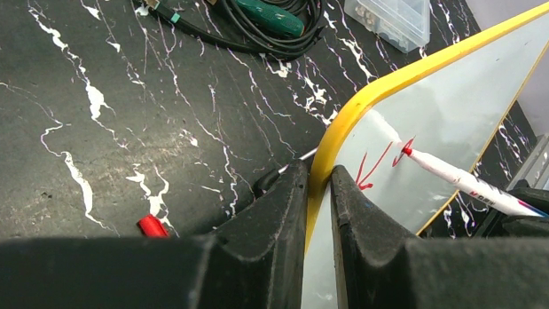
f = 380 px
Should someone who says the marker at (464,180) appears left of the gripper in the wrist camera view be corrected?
yes
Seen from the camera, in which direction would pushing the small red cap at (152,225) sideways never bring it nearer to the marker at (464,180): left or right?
left
